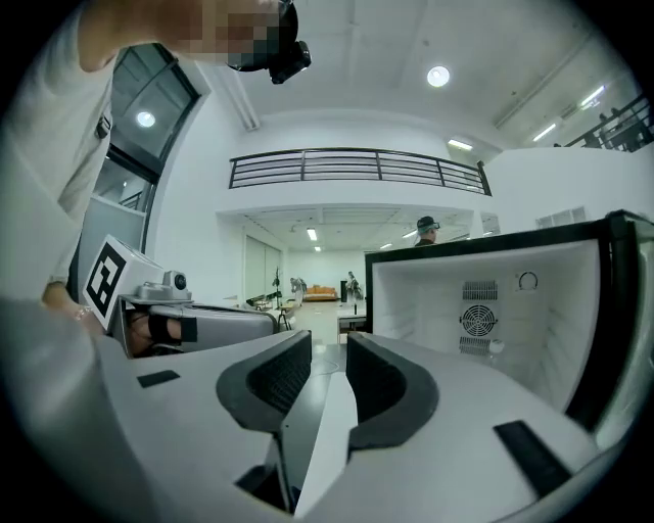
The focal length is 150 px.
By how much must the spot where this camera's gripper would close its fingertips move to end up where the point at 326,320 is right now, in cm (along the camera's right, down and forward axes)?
(-0.9, 163.8, 391.0)

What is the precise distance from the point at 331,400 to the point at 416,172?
368.5 centimetres

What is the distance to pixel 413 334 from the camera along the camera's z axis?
1.275 ft

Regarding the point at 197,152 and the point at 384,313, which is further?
the point at 197,152

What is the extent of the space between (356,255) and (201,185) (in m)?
5.355

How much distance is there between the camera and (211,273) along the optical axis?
2.444 metres

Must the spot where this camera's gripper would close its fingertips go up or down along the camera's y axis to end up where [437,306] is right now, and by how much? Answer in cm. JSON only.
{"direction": "down", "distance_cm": 8.6}

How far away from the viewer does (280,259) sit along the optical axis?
5865 mm

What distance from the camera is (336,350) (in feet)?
6.897

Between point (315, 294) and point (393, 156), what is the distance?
17.303 ft

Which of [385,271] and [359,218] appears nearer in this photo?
[385,271]

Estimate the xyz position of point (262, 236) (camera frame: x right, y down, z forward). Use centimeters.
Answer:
(-196.8, -64.5, 447.8)

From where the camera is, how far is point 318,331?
3.200m

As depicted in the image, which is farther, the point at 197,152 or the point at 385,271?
the point at 197,152

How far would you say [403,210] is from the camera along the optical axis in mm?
2953

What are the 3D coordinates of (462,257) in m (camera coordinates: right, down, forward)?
(0.201, 0.000, 0.188)

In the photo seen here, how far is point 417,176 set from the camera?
2.684 metres

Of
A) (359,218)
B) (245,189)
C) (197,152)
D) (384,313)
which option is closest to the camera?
(384,313)

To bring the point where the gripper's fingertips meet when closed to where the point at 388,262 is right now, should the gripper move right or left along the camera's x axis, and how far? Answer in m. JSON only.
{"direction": "right", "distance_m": 0.130}

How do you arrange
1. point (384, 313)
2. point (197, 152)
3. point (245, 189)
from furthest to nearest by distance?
1. point (245, 189)
2. point (197, 152)
3. point (384, 313)

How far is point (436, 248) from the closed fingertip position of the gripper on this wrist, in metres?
0.226

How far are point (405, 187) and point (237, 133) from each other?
387.9 centimetres

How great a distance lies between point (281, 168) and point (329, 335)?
11.458 feet

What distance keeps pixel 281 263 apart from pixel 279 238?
106.3cm

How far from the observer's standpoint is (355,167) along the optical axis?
2.738 m

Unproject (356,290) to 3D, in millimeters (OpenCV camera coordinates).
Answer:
(1180, 1341, 6172)

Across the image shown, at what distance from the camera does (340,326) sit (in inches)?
97.04
